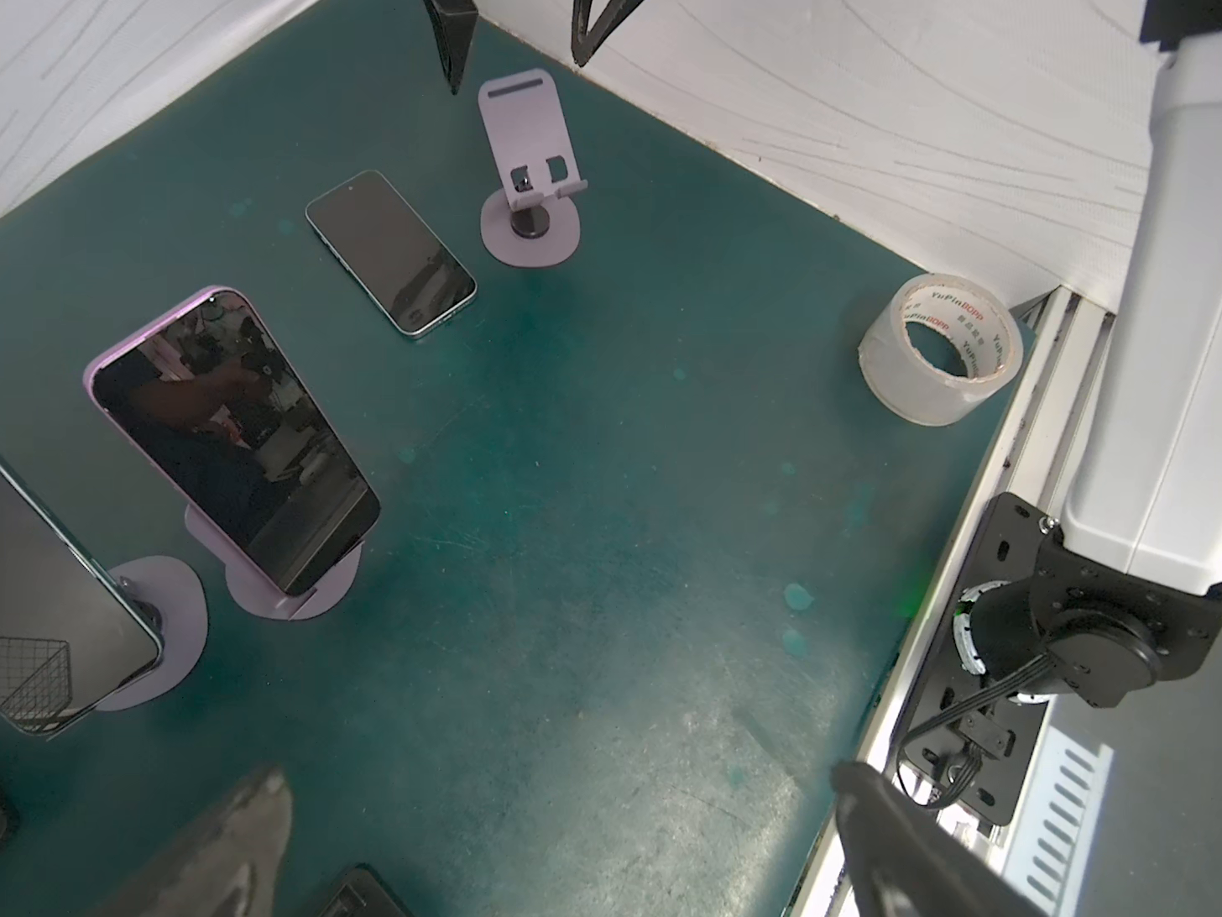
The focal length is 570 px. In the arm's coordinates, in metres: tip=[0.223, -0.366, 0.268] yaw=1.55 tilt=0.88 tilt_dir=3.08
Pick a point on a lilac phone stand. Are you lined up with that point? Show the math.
Lilac phone stand: pixel (516, 118)
Going straight down, the gripper lands at: (533, 760)
Offset right in the image: about -0.016 m
Offset up in the image: about 0.388 m
Image right, in the arm's axes = (cos(yaw), sin(yaw)) = (cos(1.55), sin(1.55)) = (0.021, 1.000)
Image up, in the arm's axes = (-sin(yaw), cos(yaw)) = (-1.000, 0.021)
Move = offset right * image right + offset up * image up = -0.016 * (0.021, 1.000) + 0.388 * (-1.000, 0.021) = (-0.388, -0.008) m
Target = tip + move = (0.223, -0.366) + (-0.388, -0.008) = (-0.165, -0.374) m
Distance to move = sqrt((-0.388)^2 + (-0.008)^2) = 0.388 m
Lined up (within 0.02 m)? 0.388 >= 0.02, so no
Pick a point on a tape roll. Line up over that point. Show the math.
Tape roll: pixel (919, 391)
Going straight down, the gripper lands at: (533, 760)
Offset right in the image: about 0.273 m
Offset up in the image: about 0.219 m
Image right, in the arm's axes = (cos(yaw), sin(yaw)) = (cos(1.55), sin(1.55)) = (0.021, 1.000)
Image up, in the arm's axes = (-sin(yaw), cos(yaw)) = (-1.000, 0.021)
Move = offset right * image right + offset up * image up = 0.273 * (0.021, 1.000) + 0.219 * (-1.000, 0.021) = (-0.213, 0.278) m
Target = tip + move = (0.223, -0.366) + (-0.213, 0.278) = (0.010, -0.088) m
Distance to move = sqrt((-0.213)^2 + 0.278^2) = 0.350 m
Already lined up (within 0.02 m)? 0.350 >= 0.02, so no
